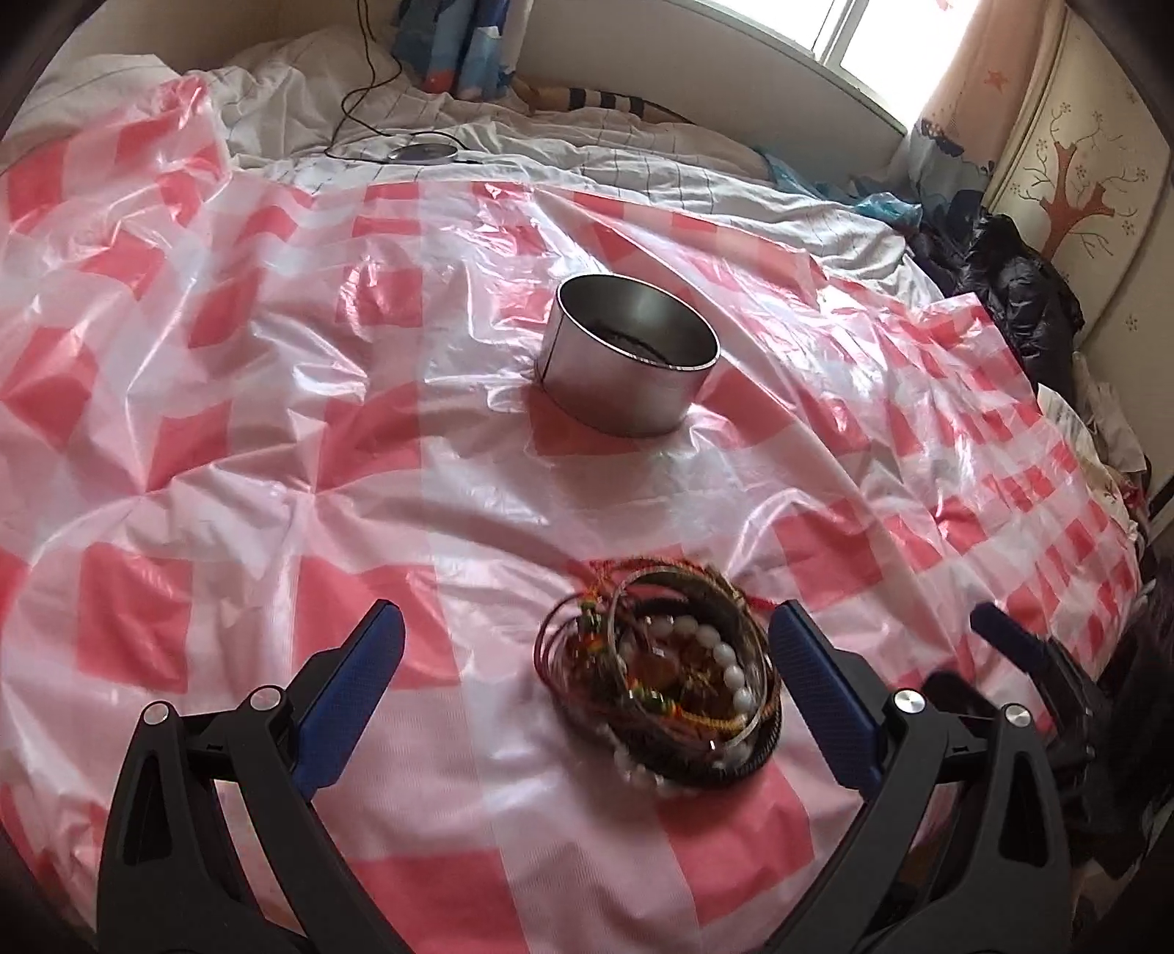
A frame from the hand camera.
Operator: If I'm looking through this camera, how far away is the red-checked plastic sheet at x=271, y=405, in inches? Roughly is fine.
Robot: About 7 in.
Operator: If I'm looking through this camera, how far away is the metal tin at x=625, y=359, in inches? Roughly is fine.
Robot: About 8 in.
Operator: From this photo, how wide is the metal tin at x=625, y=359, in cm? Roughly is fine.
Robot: About 9 cm.
